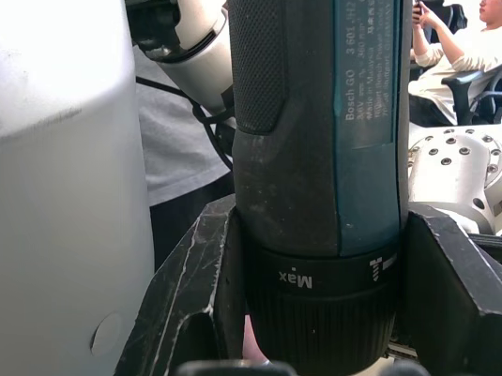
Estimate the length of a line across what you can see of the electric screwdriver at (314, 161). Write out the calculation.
True size ≈ 3.4 cm
Endpoints: (234, 161), (405, 161)
Size in the image = 405 - 234 = 171 px
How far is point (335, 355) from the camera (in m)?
0.083
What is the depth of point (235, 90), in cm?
7.3
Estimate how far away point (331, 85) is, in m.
0.062
